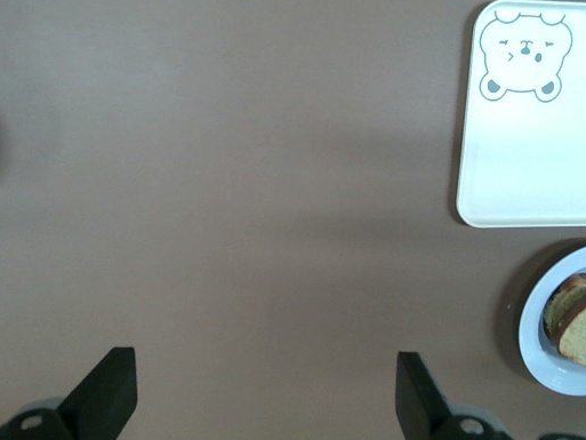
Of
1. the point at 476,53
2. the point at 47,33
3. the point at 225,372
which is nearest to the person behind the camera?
the point at 47,33

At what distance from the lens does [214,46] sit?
478 millimetres

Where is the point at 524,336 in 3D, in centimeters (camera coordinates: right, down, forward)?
(30.0, 15.1, 57.3)

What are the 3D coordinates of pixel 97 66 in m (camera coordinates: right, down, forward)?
(-0.211, -0.165, 0.471)

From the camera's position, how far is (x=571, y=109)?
0.534 meters

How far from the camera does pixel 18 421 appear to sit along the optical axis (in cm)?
10.8

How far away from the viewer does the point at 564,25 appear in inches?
20.02

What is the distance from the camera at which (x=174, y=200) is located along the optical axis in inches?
20.29

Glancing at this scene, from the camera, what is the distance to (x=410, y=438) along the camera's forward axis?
0.132 m

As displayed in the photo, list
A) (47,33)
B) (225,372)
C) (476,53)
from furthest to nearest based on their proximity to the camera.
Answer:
(225,372) > (476,53) > (47,33)

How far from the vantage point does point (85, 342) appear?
1.795 ft

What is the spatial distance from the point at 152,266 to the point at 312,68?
29.9cm

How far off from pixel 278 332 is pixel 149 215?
0.711ft

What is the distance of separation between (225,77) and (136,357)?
0.359 metres

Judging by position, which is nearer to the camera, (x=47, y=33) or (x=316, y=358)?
(x=47, y=33)

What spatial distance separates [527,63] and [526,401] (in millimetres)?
466

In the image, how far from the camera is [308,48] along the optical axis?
0.488m

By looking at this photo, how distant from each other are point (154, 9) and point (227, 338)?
15.47 inches

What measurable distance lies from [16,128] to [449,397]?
2.106 feet

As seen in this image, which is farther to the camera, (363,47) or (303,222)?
(303,222)

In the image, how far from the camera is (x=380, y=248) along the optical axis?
21.90 inches

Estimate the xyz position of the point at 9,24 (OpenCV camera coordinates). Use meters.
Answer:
(-0.295, -0.203, 0.453)

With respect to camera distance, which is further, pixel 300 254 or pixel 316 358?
pixel 316 358
